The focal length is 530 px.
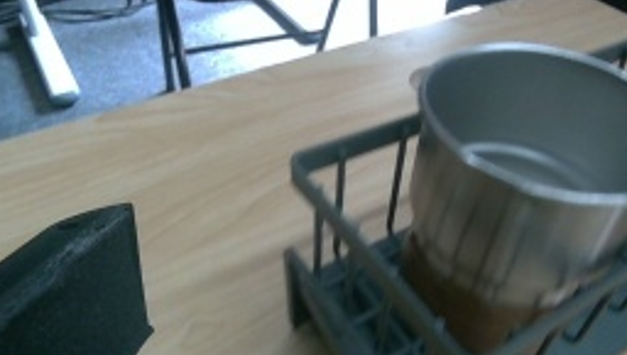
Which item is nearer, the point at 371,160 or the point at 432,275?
the point at 432,275

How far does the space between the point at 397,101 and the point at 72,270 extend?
0.337 m

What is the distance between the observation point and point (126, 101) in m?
1.436

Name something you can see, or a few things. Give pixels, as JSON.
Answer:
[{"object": "steel cup", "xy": [535, 179]}, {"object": "dark wire basket", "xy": [368, 321]}]

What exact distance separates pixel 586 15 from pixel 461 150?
0.457m

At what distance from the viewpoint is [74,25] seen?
1.734 meters

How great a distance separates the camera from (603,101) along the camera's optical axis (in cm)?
17.4

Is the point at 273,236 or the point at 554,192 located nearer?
the point at 554,192

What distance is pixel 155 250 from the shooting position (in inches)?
10.97

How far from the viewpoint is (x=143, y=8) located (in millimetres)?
1829

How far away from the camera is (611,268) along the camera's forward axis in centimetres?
15.0

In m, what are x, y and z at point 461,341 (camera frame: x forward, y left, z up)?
(0.174, -0.050, -0.055)

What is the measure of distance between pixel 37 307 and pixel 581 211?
117 millimetres

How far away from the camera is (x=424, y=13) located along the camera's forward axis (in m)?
1.861

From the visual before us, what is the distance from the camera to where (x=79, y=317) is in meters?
0.071

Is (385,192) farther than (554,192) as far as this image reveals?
Yes

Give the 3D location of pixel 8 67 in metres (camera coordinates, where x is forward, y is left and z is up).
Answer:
(1.545, 0.841, 0.303)

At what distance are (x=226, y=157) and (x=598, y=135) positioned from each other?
0.717 ft
